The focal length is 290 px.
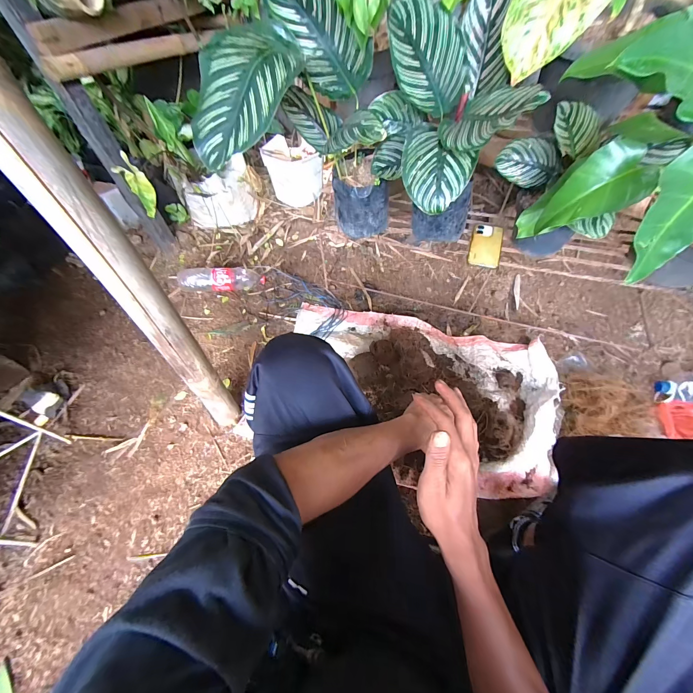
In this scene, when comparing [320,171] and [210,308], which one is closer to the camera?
[210,308]

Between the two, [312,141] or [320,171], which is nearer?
[312,141]

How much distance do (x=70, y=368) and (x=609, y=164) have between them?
4.874 ft

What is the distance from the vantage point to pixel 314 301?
3.621ft

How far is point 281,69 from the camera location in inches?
18.74

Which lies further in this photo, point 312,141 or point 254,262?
point 254,262

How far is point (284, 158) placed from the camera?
139.4 centimetres

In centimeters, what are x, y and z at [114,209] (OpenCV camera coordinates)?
(-109.2, -64.5, 138.7)

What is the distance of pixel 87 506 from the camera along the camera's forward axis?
28.67 inches

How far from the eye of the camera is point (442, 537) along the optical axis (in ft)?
0.950

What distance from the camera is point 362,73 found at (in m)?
0.575

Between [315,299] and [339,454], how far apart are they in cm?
85.3

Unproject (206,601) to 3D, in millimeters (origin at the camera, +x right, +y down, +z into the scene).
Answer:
(-85, 154, 178)

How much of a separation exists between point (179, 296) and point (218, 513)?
114.9cm

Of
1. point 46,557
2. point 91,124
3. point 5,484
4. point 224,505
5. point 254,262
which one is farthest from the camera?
point 254,262

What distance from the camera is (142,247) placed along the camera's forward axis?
136.8cm

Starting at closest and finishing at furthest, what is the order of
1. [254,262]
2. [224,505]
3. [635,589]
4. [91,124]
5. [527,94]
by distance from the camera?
[224,505], [635,589], [527,94], [91,124], [254,262]

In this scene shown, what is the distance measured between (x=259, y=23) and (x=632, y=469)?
87.9cm

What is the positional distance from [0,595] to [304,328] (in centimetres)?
92.8

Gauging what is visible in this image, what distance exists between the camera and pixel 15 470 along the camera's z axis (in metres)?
0.780

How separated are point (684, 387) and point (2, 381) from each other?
1970 mm

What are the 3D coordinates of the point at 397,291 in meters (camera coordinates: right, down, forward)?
(0.197, -0.212, 1.144)

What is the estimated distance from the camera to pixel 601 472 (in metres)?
0.394
